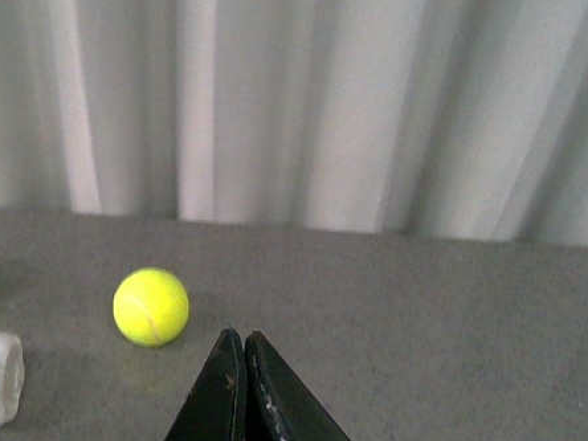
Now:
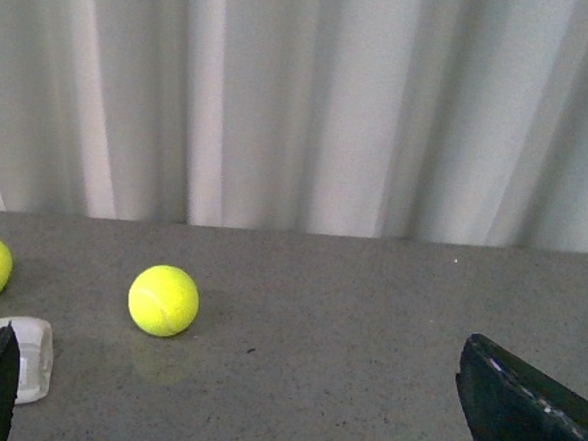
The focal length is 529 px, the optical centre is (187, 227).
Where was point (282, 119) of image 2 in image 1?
[277, 108]
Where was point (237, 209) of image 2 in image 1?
[230, 204]
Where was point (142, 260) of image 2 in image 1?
[129, 259]
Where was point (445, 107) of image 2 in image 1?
[451, 95]
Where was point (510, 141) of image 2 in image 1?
[520, 130]
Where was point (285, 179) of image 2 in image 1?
[280, 172]
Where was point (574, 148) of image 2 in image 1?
[586, 138]
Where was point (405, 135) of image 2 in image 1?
[409, 125]
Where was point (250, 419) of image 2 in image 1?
hidden
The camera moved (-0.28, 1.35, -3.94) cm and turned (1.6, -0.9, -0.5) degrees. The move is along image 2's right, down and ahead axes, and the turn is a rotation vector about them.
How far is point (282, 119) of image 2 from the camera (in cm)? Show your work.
Match in image 1: (277, 108)
Lens distortion: small
Without the rotation = (277, 108) rotated by (-1.6, 0.9, 0.5) degrees = (286, 124)
Disparity in y = 124 - 119 = 5 px, too small to triangulate
Depth by eye ≈ 63.1 cm
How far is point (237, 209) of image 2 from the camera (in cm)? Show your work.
Match in image 1: (230, 204)
Lens distortion: small
Without the rotation = (230, 204) rotated by (-1.6, 0.9, 0.5) degrees = (238, 219)
Disparity in y = 219 - 209 = 10 px
Pixels from centre = 219 - 227 = -8 px
Depth = (focal length · move down - pixels from centre · move ahead) / disparity = (529 · 1.35 - (-8) · (-3.94)) / 10 = (714.15 - 31.52) / 10 = 682.63 / 10 = 68.3 cm
